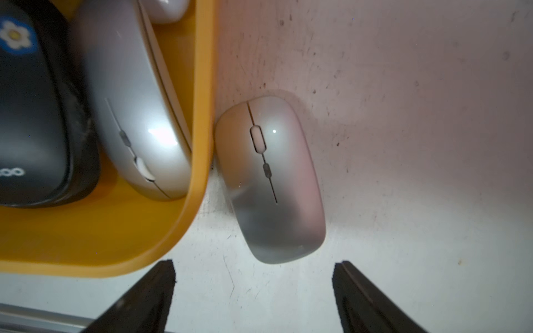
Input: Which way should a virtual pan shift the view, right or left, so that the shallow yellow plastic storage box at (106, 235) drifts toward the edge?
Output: Right.
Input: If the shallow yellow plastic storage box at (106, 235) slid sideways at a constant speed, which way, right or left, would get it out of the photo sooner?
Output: Left.
